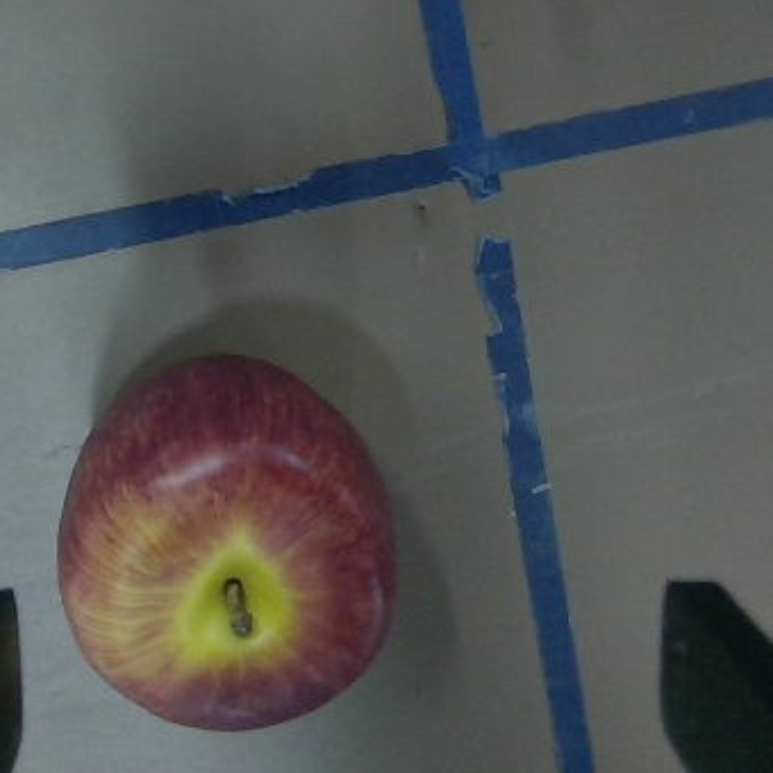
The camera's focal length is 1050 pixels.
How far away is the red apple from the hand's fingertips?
I'd put it at 5.8 centimetres.
